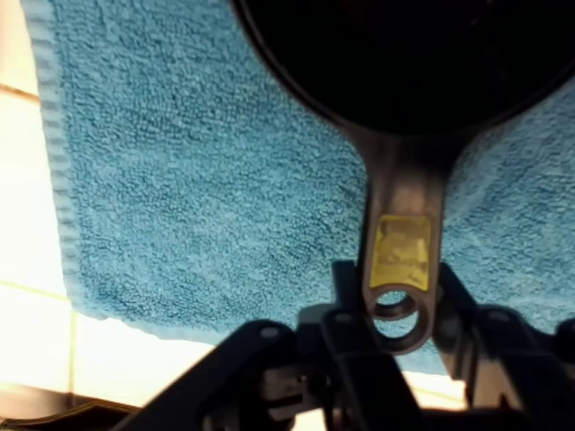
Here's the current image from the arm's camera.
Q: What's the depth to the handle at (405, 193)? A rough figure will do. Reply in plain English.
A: Close to 144 millimeters.
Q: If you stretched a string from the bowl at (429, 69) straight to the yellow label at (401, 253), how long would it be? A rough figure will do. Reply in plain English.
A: 52 millimeters
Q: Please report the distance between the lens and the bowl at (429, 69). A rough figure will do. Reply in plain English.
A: Its depth is about 144 millimeters.
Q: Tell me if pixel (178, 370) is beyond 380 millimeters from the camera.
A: no
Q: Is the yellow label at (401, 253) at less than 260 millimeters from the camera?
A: yes
